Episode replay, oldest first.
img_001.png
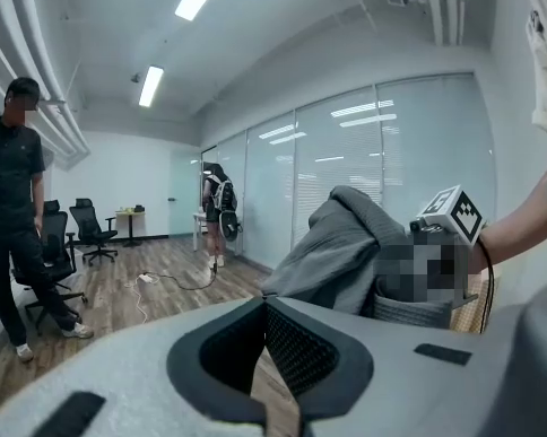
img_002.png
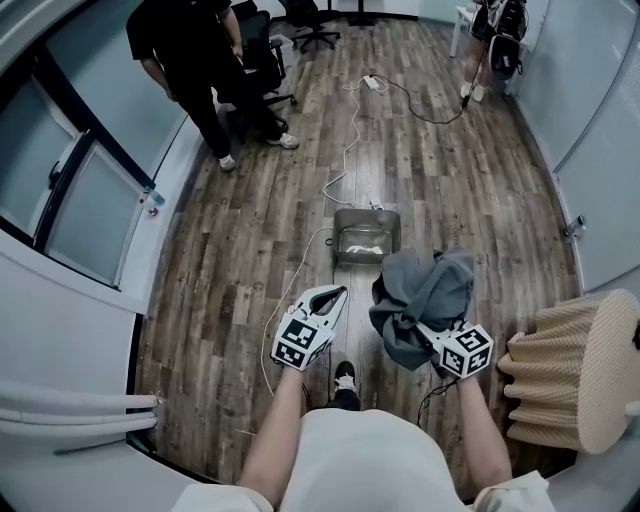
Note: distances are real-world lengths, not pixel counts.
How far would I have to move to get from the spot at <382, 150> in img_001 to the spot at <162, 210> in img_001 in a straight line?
about 4.58 meters
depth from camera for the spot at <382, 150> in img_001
about 1.55 meters
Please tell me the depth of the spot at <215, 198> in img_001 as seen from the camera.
about 2.38 meters
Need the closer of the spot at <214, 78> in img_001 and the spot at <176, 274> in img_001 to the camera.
the spot at <176, 274> in img_001
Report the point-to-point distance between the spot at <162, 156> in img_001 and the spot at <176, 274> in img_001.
about 3.23 meters
